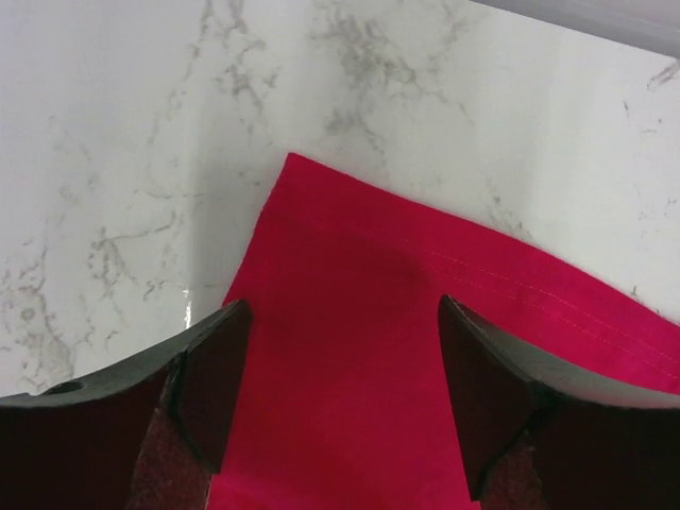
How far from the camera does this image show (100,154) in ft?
0.47

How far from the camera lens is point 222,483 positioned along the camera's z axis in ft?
0.52

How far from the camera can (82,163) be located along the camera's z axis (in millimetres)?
142

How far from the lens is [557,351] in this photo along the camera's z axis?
174mm

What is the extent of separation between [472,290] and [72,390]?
0.451 feet

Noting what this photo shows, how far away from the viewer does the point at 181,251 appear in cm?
14.9

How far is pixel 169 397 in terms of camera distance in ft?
0.27

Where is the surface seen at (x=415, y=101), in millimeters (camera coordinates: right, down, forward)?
(26, -59, 157)

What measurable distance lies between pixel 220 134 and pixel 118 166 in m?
0.04

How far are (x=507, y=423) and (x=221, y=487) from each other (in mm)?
121

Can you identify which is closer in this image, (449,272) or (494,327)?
(494,327)

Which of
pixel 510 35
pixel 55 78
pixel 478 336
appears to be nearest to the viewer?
pixel 478 336

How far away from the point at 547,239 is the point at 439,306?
55 mm

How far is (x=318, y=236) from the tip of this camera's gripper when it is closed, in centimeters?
2.8

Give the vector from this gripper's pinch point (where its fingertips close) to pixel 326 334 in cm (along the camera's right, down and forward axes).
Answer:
(-0.6, 1.1, 1.1)

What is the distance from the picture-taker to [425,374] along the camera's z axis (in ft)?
0.55

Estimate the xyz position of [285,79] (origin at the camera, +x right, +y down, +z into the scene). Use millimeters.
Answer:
(-22, -64, 149)

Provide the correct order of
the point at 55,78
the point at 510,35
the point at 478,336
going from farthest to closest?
1. the point at 510,35
2. the point at 55,78
3. the point at 478,336

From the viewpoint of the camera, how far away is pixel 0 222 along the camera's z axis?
14.0 cm

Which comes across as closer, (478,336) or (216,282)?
(478,336)

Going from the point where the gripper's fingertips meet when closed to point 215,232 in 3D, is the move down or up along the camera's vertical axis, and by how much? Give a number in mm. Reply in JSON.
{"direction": "up", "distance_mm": 27}

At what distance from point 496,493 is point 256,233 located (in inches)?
4.29

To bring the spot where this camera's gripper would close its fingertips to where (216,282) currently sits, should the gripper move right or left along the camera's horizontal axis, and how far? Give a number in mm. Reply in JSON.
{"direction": "left", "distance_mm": 46}

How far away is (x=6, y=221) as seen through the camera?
140mm

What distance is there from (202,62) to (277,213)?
0.191ft

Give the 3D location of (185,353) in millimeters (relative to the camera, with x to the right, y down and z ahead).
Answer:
(-36, 22, 93)

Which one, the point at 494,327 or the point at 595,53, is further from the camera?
the point at 595,53
